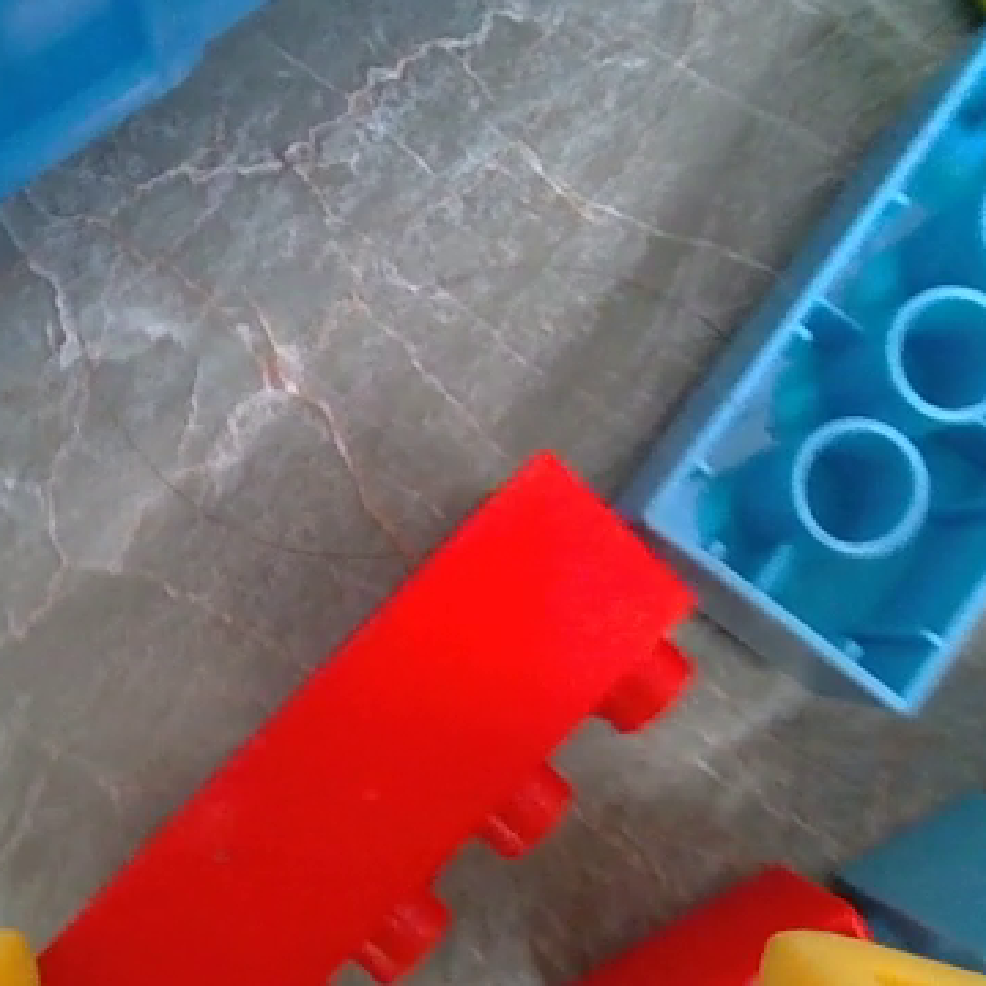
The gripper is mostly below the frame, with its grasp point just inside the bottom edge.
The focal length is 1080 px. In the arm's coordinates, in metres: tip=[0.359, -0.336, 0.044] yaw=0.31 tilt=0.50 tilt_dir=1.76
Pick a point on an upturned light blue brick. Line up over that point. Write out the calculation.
Upturned light blue brick: pixel (913, 403)
Going straight down, the gripper lands at: (390, 972)
Gap right in the image ≈ 0.050 m
Gap up in the image ≈ 0.052 m
Image right, in the arm's axes = (cos(yaw), sin(yaw)) = (cos(0.31), sin(0.31)) = (0.952, 0.305)
Image up, in the arm's axes = (-sin(yaw), cos(yaw)) = (-0.305, 0.952)
Move = gap right × image right + gap up × image up = 0.050 × (0.952, 0.305) + 0.052 × (-0.305, 0.952) = (0.032, 0.065) m
New position = tip + move = (0.359, -0.336) + (0.032, 0.065) = (0.391, -0.271) m
Distance to move = √(0.032² + 0.065²) = 0.072 m
Lined up to begin with (within 0.02 m)? 0.072 ≥ 0.02, so no
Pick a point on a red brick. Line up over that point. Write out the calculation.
Red brick: pixel (368, 787)
Going straight down, the gripper lands at: (390, 972)
Gap right in the image ≈ -0.002 m
Gap up in the image ≈ 0.017 m
Image right, in the arm's axes = (cos(yaw), sin(yaw)) = (cos(0.31), sin(0.31)) = (0.952, 0.305)
Image up, in the arm's axes = (-sin(yaw), cos(yaw)) = (-0.305, 0.952)
Move = gap right × image right + gap up × image up = -0.002 × (0.952, 0.305) + 0.017 × (-0.305, 0.952) = (-0.007, 0.016) m
New position = tip + move = (0.359, -0.336) + (-0.007, 0.016) = (0.352, -0.320) m
Distance to move = √((-0.007)² + 0.016²) = 0.017 m
Lined up to begin with (within 0.02 m)? 0.017 < 0.02, so yes
